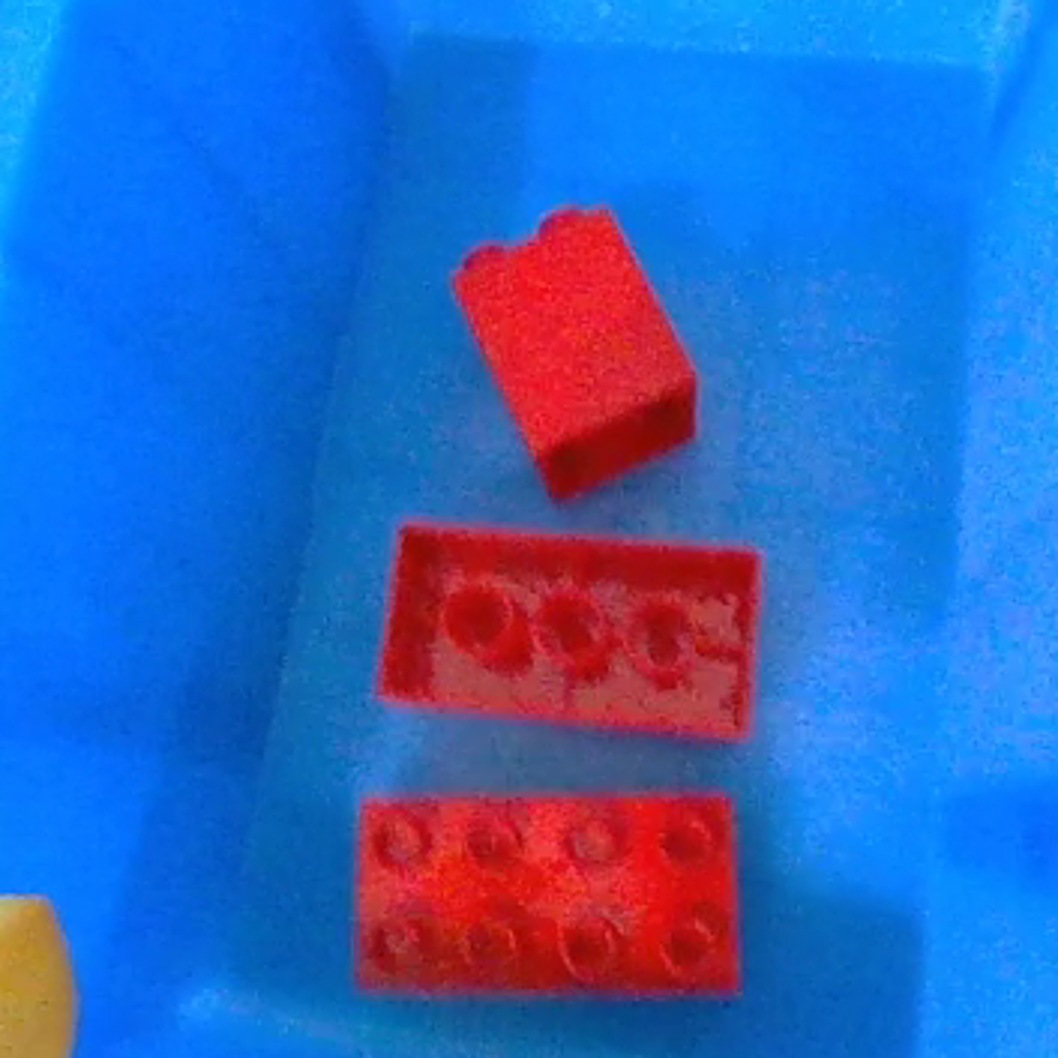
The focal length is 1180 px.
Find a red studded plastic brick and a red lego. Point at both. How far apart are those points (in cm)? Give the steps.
Red studded plastic brick: at (591, 891), depth ≈ 19.5 cm
Red lego: at (579, 343), depth ≈ 20.6 cm
Gap in the image plane ≈ 9.3 cm
Depth gap = 20.6 - 19.5 = 1.1 cm
Total distance = sqrt(gap in the image plane^2 + depth gap^2) = sqrt(9.3^2 + 1.1^2) = 9.4 cm
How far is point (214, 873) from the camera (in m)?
0.210
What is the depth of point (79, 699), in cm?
16.2
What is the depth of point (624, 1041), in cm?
20.7
